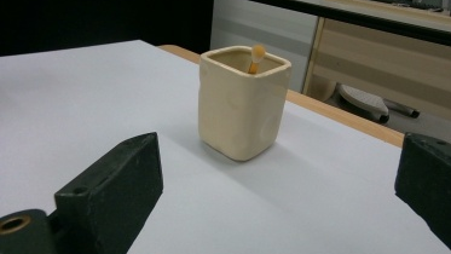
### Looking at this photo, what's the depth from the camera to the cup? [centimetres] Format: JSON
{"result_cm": 25.3}

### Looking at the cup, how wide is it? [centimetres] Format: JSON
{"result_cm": 9.3}

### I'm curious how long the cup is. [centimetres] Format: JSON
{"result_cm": 13.7}

